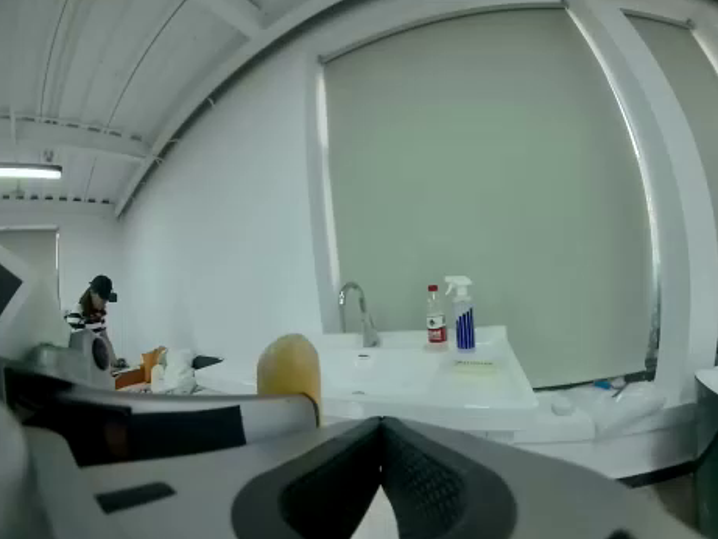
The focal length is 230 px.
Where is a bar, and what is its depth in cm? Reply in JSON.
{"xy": [287, 366], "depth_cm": 11.1}
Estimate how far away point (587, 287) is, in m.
0.84
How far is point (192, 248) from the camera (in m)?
1.45
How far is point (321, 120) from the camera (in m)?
1.19
